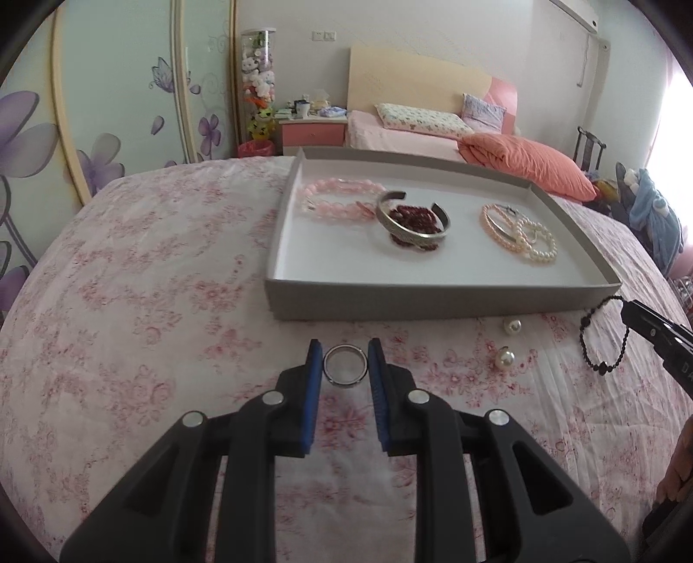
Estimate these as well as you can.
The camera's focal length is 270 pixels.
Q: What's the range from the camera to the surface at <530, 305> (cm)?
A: I'd estimate 15.8 centimetres.
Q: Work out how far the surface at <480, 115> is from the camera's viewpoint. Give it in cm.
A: Approximately 159.8 centimetres.
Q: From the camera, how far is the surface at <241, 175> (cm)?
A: 29.0 centimetres from the camera.
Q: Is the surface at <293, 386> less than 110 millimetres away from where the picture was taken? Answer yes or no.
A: Yes
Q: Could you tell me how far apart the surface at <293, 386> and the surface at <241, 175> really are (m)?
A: Around 0.287 metres.
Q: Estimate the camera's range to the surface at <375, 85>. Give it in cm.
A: Looks like 157.3 centimetres.
